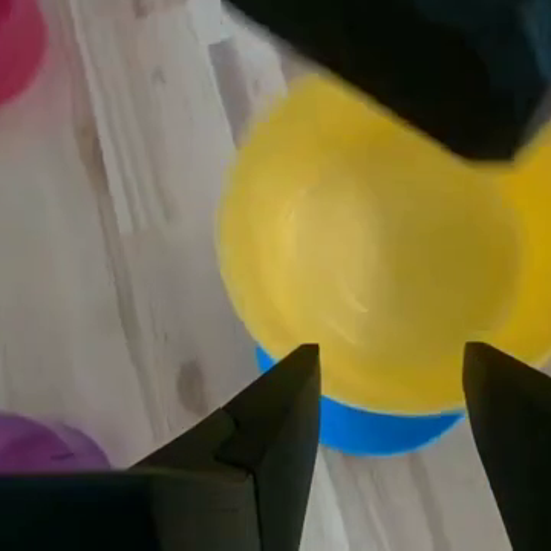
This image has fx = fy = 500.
For the blue bowl at <361, 433>, give the up-or-down offset from the gripper's boresight in the wrist image. Give it in centimeters. Just the number. Use signs: + is up. Answer: -10.9
fingers to the yellow bowl at <401, 251> how far
Give it in centimeters. Just the number. Answer: 8.4
How far ahead of your fingertips is the blue bowl at <361, 433>, counting only the way the gripper faces in centimeters? Just the number. Answer: 11.5
